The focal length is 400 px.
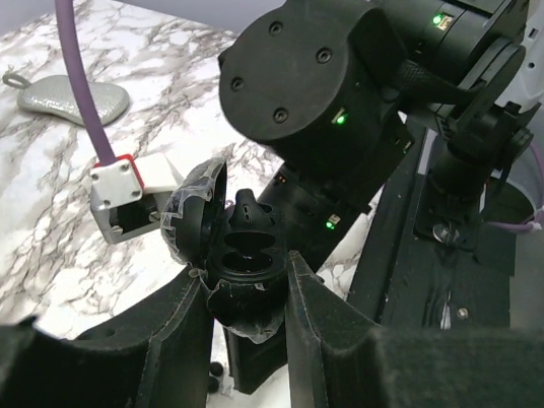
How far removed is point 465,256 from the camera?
444 mm

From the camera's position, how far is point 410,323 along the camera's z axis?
388 mm

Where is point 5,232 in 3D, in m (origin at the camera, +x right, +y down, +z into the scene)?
(-0.287, 0.031, 0.421)

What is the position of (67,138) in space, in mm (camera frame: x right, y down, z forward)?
(-274, -88, 527)

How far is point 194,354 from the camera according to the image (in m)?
0.093

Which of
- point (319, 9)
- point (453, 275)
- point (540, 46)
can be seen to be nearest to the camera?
point (319, 9)

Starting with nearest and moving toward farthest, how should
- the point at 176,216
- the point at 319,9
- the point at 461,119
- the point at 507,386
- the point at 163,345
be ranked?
the point at 507,386 → the point at 163,345 → the point at 176,216 → the point at 319,9 → the point at 461,119

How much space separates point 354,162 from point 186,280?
108mm

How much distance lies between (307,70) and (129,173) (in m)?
0.095

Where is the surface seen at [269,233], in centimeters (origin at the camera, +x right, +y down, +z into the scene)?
(-0.1, 1.0, 13.1)

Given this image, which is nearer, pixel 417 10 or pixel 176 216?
pixel 176 216

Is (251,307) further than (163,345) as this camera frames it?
Yes

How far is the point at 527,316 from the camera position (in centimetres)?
39.9

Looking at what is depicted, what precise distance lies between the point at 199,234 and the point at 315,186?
12.3 cm

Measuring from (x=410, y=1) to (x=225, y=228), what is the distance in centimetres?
16.5

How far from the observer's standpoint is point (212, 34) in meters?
0.752

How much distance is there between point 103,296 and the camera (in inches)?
14.99

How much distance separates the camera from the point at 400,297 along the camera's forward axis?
0.407 metres

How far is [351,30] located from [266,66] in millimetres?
36

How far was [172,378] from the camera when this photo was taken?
0.072 meters

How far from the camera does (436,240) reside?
455 millimetres

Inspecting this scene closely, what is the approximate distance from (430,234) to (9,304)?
444mm

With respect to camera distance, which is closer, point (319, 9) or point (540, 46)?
point (319, 9)
